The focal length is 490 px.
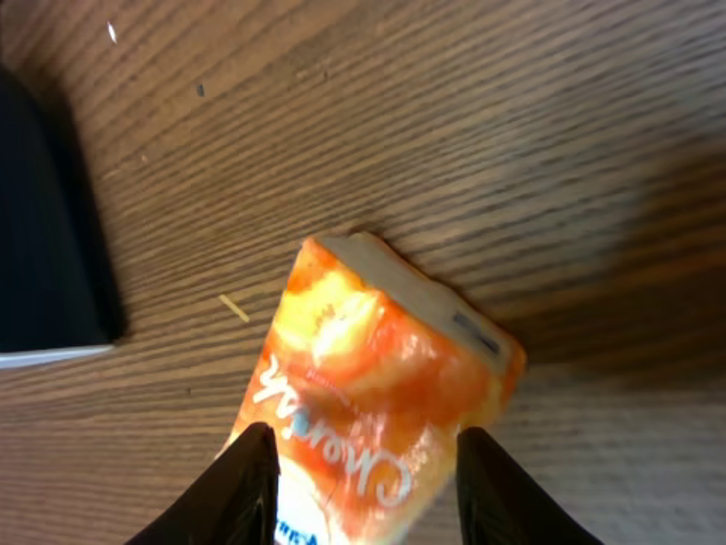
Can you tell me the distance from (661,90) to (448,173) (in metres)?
0.045

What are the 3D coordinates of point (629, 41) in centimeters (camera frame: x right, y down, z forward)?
(5.2, -4.5, 9.2)

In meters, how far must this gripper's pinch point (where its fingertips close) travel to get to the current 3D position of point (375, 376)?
0.017

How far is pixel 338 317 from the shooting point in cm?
11.1

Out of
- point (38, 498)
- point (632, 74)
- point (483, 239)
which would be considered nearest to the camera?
point (632, 74)

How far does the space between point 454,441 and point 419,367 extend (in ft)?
0.056

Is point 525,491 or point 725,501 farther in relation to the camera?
point 725,501

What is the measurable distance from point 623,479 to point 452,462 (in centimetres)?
3.8

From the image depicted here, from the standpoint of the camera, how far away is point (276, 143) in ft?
0.457

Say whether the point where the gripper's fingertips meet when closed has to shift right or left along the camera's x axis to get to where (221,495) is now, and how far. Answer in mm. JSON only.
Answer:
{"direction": "left", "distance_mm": 22}

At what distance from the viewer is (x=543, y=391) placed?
11.1 centimetres

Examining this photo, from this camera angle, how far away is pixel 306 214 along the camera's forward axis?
0.138m

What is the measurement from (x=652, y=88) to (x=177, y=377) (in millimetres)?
166

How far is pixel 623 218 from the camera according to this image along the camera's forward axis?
97mm

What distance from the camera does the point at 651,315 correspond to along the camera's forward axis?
0.098m

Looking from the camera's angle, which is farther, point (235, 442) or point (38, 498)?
point (38, 498)

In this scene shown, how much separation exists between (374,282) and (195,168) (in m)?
0.081

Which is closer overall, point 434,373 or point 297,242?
point 434,373

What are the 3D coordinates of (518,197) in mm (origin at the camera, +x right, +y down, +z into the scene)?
(34, -17, 107)

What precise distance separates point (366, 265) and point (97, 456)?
0.171 metres

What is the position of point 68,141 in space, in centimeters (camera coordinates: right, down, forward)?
(-11.3, -5.0, 19.1)

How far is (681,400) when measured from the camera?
9.7 cm

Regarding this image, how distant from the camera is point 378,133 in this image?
0.401ft

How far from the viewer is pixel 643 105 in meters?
0.092

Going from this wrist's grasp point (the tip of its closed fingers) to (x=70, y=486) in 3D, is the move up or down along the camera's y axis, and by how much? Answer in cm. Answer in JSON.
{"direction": "down", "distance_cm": 6.4}

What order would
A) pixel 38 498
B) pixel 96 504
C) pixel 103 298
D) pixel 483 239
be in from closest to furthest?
1. pixel 483 239
2. pixel 103 298
3. pixel 96 504
4. pixel 38 498

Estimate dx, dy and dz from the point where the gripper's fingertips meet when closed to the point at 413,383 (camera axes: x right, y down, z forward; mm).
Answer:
(8, -11, 9)
